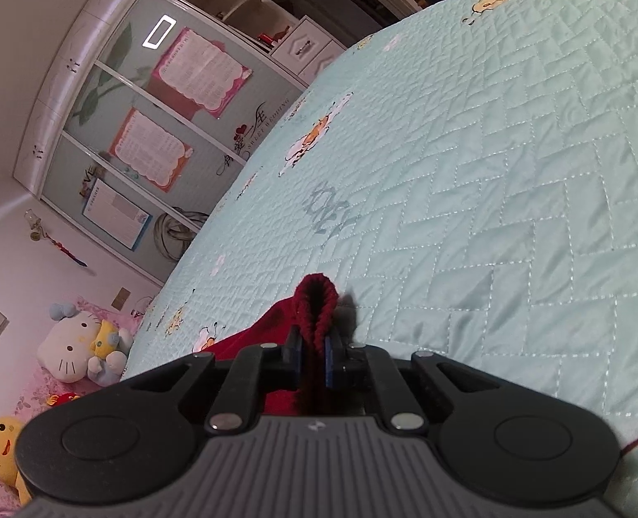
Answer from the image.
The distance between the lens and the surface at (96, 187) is 2.084 m.
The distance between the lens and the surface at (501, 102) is 0.123 m.
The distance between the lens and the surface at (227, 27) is 1.615 m.
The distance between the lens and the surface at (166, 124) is 1.949 m.
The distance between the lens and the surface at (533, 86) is 0.107 m.
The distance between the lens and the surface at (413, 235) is 0.133 m.
